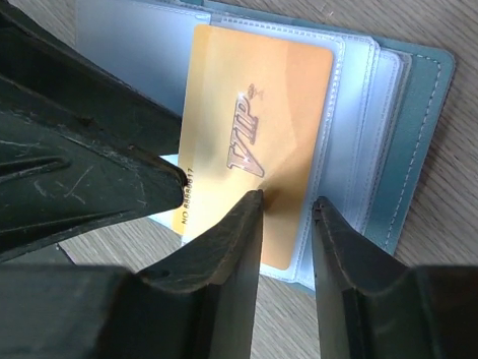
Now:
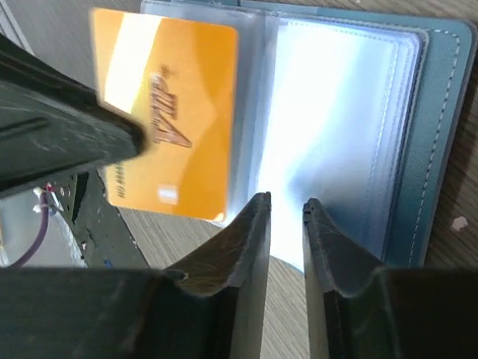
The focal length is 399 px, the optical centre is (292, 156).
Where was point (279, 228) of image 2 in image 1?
hidden
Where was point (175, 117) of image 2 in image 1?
moved
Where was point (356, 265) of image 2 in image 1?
on the gripper
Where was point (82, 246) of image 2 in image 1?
out of view
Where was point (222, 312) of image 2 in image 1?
on the gripper
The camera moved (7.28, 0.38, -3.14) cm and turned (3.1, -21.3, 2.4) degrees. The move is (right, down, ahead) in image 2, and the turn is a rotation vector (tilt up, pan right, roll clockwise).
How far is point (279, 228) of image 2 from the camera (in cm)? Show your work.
Match in image 1: hidden, so can't triangulate
Estimated depth: about 16.1 cm
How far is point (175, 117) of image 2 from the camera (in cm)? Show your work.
Match in image 1: it moved, so can't triangulate
Estimated depth: about 15.5 cm
